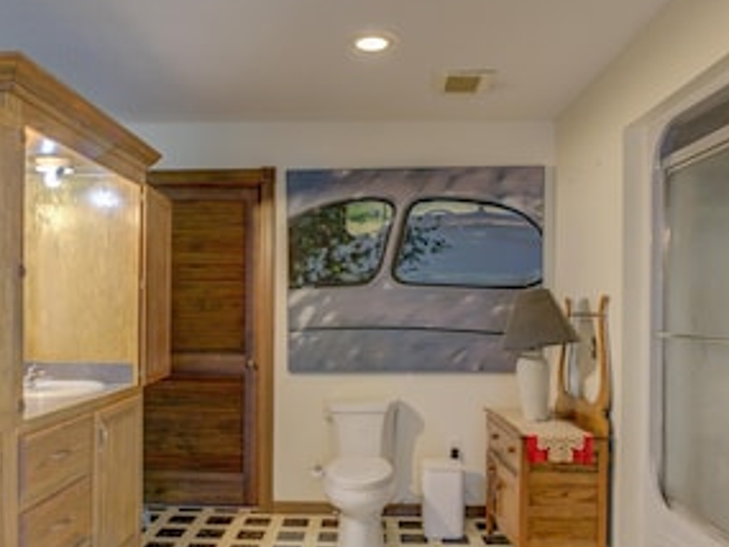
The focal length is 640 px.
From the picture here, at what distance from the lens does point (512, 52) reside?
9.40ft

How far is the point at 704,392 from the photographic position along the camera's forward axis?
252 cm

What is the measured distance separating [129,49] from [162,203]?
0.85 m

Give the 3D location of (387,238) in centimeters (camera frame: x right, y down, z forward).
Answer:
(13, -20, 392)

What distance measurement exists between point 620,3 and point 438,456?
257 centimetres

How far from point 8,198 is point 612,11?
2.25m

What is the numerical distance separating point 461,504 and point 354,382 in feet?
3.11

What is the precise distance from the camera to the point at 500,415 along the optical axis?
3.35 m

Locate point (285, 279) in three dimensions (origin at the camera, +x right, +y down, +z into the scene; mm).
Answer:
(-500, 50, 3924)

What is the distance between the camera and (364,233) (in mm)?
3919

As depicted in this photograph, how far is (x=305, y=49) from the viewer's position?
112 inches

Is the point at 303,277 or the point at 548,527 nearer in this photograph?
the point at 548,527

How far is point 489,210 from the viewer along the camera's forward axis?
3.90m

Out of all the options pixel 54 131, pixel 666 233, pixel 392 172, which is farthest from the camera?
pixel 392 172

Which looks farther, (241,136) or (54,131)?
(241,136)

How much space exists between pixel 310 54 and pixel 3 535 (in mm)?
2225

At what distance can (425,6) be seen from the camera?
2428 millimetres

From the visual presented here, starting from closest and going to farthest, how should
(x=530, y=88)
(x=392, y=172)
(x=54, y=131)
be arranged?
(x=54, y=131), (x=530, y=88), (x=392, y=172)

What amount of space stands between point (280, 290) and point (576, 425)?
73.3 inches

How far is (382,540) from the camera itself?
3.33 m

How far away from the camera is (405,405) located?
3.88 m

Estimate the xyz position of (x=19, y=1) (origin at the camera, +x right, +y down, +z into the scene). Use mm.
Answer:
(-1294, -1008, 2387)

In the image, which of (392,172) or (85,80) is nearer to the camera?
(85,80)
